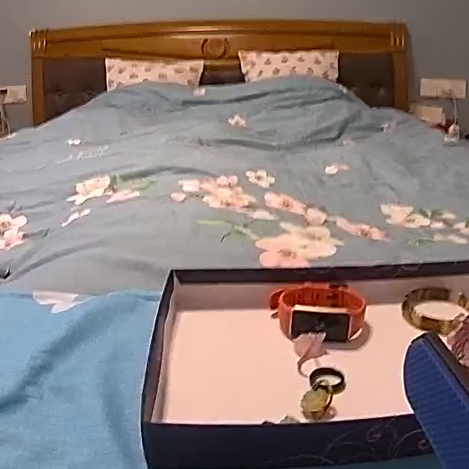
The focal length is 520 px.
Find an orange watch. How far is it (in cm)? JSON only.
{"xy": [337, 315], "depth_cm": 34.0}
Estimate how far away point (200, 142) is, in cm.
137.8
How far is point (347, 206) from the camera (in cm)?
96.8
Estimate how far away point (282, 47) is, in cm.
226.7
